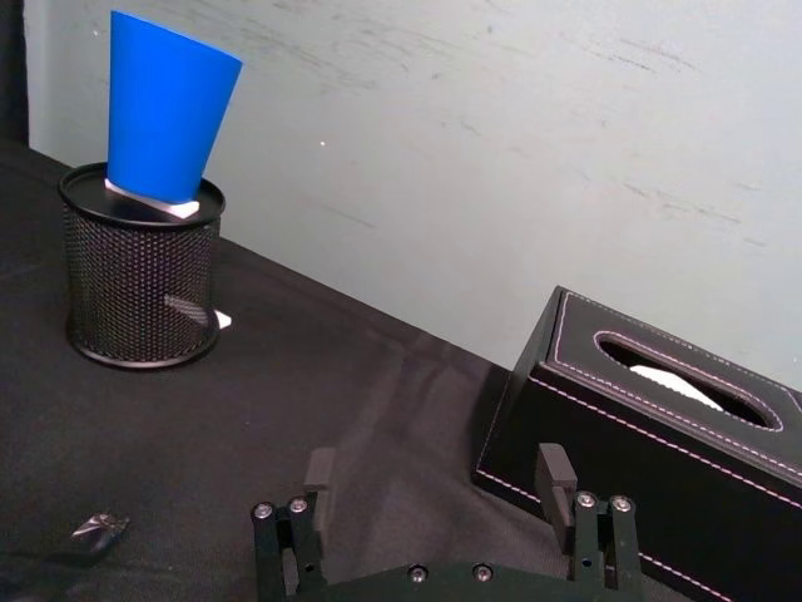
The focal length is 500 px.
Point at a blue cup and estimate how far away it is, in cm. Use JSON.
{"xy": [173, 82], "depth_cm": 23.4}
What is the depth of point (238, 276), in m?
0.42
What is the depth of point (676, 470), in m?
0.25
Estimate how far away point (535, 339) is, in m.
0.33
